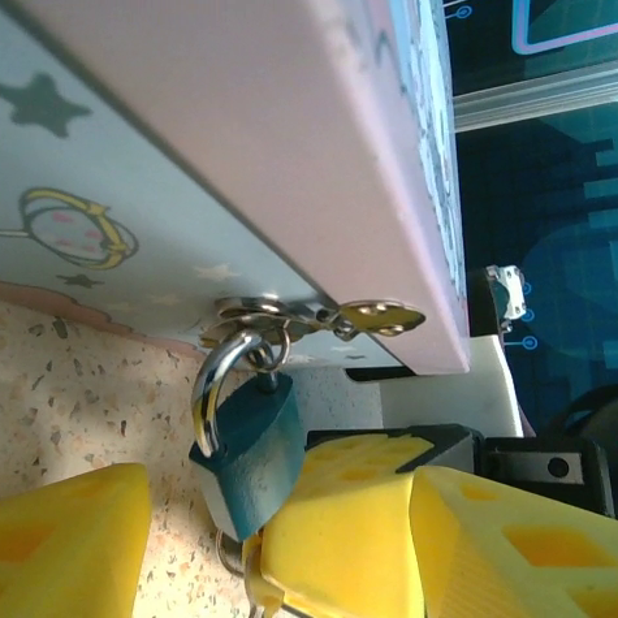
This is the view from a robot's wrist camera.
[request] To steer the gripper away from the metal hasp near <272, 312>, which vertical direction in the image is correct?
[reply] down
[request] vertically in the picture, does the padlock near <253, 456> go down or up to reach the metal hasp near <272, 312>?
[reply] up
